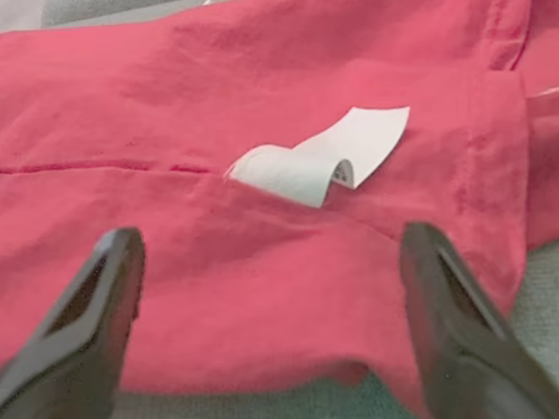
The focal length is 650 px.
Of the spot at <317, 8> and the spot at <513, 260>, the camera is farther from the spot at <317, 8>.
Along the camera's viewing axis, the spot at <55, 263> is 18.2 cm out.
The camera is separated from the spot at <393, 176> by 18.2 cm.
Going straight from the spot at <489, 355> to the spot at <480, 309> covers 1.0 cm.
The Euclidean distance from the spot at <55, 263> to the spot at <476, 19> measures 19.0 cm.
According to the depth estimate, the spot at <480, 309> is 8.9 cm from the camera.
